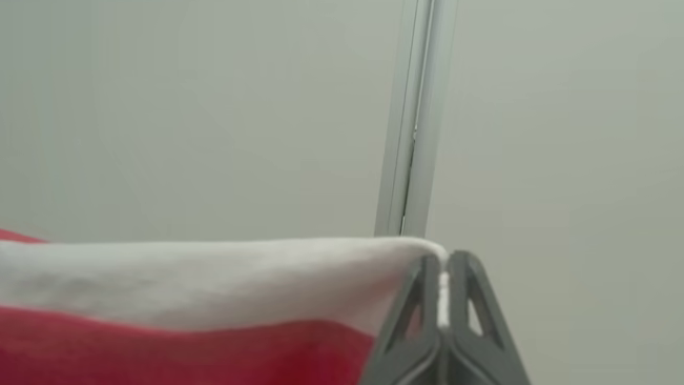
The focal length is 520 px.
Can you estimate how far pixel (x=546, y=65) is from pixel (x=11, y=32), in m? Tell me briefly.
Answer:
Straight-line distance, pixel (x=11, y=32) to pixel (x=546, y=65): 0.815m.
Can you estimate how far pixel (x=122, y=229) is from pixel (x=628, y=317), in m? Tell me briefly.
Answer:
Straight-line distance, pixel (x=628, y=317) to pixel (x=122, y=229): 0.732m.
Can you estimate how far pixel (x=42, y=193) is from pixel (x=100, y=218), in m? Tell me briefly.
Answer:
Straight-line distance, pixel (x=100, y=218) to pixel (x=42, y=193): 0.108m.
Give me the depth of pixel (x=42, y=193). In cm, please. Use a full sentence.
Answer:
Measured from the camera, pixel (x=42, y=193) is 88.3cm away.
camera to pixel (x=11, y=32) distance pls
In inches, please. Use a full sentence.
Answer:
Measured from the camera, pixel (x=11, y=32) is 35.6in away.
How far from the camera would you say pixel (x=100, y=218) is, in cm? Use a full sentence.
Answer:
Pixel (x=100, y=218) sits 85.1cm from the camera.
